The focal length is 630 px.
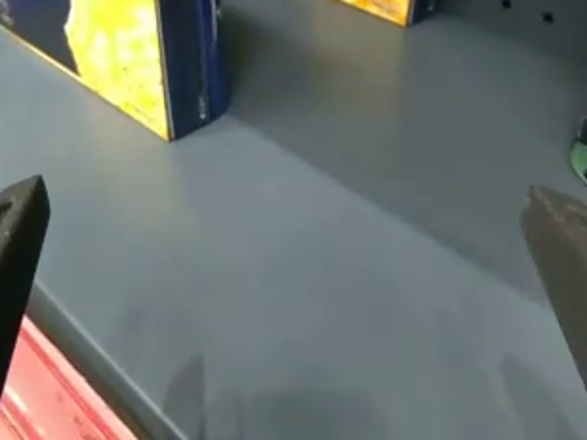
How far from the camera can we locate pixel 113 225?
273 millimetres

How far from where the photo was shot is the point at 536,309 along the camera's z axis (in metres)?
0.251

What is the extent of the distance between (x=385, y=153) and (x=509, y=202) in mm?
63

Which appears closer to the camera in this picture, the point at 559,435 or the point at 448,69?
the point at 559,435

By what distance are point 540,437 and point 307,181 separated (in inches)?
5.70

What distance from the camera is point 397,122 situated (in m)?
0.333

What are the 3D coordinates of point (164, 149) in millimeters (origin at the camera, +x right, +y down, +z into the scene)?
(-66, -36, 312)

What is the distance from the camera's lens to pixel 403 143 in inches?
12.60

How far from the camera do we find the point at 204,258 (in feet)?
0.859

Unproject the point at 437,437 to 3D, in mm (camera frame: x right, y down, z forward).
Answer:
(48, 73, 214)

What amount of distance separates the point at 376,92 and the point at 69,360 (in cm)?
21.8

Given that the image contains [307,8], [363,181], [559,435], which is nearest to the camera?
[559,435]

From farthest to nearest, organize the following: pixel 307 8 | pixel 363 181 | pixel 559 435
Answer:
1. pixel 307 8
2. pixel 363 181
3. pixel 559 435

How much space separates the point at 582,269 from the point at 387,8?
0.366 metres

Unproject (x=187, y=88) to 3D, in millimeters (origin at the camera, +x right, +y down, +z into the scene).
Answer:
(-53, -65, 306)

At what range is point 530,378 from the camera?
0.230m

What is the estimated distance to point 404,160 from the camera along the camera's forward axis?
0.312m

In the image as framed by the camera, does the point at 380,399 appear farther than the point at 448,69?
No

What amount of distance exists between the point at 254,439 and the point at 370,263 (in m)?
0.090

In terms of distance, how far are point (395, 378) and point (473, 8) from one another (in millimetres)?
300

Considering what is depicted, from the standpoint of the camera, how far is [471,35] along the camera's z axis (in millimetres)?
400

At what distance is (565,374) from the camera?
0.232 meters
